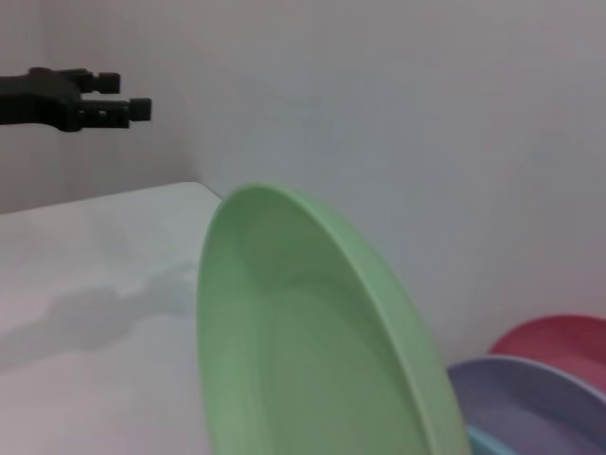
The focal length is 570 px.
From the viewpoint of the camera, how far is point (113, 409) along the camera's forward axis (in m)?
0.496

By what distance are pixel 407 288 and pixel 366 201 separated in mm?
100

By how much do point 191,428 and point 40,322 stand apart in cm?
21.9

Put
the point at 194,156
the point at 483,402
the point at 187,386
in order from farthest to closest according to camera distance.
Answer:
the point at 194,156, the point at 187,386, the point at 483,402

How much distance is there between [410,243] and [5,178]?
122.4 centimetres

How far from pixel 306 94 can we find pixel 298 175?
9.8cm

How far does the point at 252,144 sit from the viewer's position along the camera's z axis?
0.738m

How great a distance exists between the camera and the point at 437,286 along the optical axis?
0.560 meters

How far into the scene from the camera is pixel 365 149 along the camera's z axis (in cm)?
58.7

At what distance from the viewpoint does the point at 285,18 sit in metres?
0.629

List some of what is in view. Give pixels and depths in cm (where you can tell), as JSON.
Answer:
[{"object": "green plate", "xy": [303, 342]}, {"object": "red plate", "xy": [563, 346], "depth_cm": 42.4}, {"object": "lavender plate", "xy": [530, 399]}]

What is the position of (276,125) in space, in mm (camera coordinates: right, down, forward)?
(-39, -124, 688)

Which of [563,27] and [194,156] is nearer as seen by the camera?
[563,27]

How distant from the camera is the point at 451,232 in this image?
1.742ft

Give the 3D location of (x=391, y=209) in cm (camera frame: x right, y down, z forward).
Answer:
(8.3, -1.9, 58.0)

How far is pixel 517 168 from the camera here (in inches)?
18.24

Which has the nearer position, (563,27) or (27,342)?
(563,27)

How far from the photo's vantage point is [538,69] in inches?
16.96
